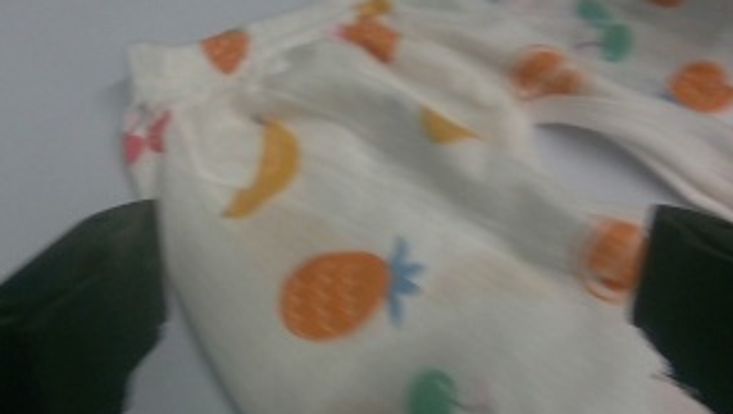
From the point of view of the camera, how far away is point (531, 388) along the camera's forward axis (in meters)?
0.145

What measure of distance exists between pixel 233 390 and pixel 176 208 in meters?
0.059

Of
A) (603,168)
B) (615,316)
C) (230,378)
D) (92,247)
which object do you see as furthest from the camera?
(603,168)

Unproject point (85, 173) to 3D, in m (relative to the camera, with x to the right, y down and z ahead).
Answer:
(-0.089, -0.010, 0.166)

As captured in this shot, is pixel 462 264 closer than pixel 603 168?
Yes

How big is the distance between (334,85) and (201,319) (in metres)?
0.092

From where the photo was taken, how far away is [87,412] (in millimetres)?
66

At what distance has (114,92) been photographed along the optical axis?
0.607ft

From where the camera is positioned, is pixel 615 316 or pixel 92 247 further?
pixel 615 316

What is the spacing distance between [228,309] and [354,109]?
79 millimetres

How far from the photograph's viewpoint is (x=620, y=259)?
0.514 ft

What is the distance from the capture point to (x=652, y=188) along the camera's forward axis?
18.8 cm

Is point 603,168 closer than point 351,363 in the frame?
No

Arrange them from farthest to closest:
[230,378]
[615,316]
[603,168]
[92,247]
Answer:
[603,168]
[615,316]
[230,378]
[92,247]

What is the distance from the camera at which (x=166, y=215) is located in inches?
6.31

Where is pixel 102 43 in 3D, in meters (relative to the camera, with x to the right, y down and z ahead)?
(-0.099, -0.062, 0.197)

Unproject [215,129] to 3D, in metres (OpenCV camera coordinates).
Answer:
(-0.051, -0.026, 0.181)

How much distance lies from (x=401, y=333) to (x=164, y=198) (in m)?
0.083

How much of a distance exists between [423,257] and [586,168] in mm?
73

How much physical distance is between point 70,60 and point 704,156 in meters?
0.234

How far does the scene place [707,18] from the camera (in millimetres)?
248

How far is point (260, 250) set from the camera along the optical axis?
15.7 centimetres

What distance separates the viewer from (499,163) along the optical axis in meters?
0.168
